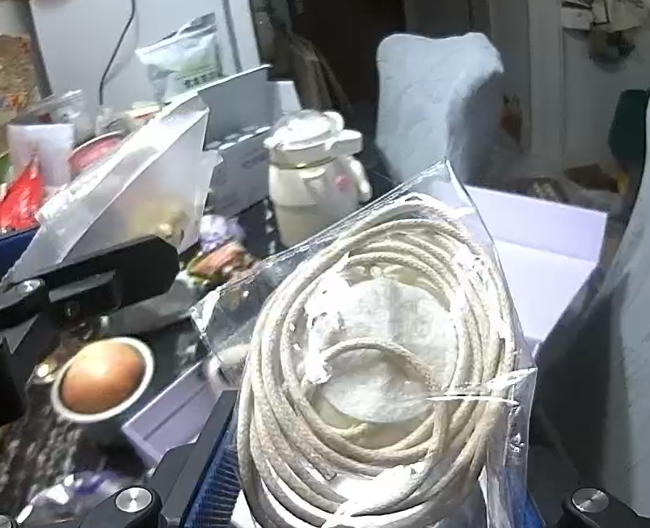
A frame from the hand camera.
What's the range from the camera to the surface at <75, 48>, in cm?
97.4 centimetres
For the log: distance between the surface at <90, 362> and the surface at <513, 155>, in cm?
205.4 centimetres
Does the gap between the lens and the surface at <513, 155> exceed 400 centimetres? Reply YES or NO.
NO
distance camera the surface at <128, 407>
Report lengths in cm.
36.3 centimetres
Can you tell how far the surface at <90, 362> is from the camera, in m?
0.371 metres
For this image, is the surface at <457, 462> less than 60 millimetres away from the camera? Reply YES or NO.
NO
